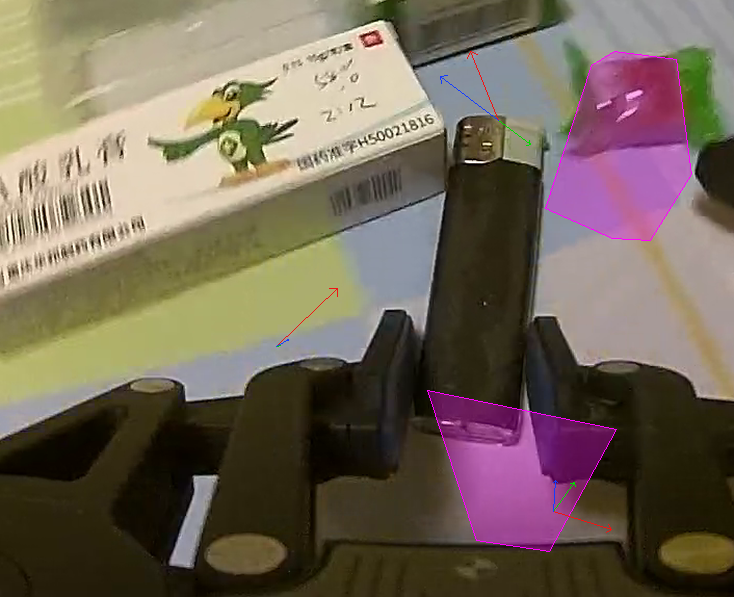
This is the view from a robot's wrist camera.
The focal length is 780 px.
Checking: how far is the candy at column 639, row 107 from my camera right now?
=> 184 mm
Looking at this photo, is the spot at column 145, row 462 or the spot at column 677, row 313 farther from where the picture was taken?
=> the spot at column 677, row 313
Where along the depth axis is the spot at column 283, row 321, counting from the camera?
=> 182 mm
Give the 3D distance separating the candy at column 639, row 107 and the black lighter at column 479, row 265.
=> 65 mm
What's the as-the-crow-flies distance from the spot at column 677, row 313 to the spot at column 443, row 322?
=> 59 mm
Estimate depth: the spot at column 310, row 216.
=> 179 mm
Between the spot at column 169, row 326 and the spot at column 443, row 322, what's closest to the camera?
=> the spot at column 443, row 322
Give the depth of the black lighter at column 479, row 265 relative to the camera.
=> 162 mm
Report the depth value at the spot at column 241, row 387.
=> 176 mm
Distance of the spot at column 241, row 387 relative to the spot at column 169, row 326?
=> 24 mm
